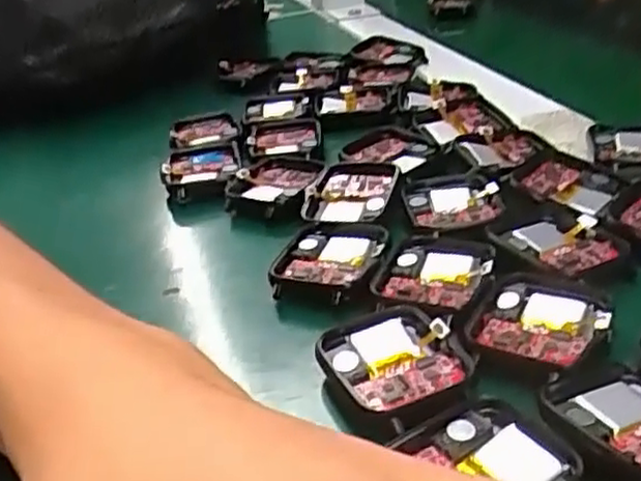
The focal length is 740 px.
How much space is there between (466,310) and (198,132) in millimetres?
224

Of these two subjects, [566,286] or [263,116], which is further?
[263,116]

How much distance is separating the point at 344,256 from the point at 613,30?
1218 mm

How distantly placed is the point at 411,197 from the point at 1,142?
0.309m

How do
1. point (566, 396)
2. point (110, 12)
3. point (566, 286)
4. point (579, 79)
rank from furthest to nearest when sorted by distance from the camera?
1. point (579, 79)
2. point (110, 12)
3. point (566, 286)
4. point (566, 396)

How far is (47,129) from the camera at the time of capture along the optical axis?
46.0cm

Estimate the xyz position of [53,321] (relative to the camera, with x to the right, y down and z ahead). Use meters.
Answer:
(-0.065, 0.020, 0.179)

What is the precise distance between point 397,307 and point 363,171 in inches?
4.04

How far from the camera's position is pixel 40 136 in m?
0.468

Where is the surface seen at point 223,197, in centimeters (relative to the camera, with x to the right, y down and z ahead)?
(-4.4, -1.9, 33.5)

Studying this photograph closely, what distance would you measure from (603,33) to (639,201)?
1.176m

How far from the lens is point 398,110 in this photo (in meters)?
0.392

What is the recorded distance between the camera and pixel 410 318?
236mm

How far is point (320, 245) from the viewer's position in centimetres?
28.3

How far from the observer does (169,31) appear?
454 mm

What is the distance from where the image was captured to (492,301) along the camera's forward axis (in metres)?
0.238

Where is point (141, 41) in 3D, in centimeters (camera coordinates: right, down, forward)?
(-10.7, -11.9, 44.4)

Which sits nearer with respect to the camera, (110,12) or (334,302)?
(334,302)

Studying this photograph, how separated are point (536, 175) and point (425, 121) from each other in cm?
8.4

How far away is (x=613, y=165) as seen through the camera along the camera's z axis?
31.2 cm

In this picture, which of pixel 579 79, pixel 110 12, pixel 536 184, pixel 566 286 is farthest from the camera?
pixel 579 79

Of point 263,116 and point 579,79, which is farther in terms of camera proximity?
point 579,79

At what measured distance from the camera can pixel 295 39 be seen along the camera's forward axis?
24.21 inches
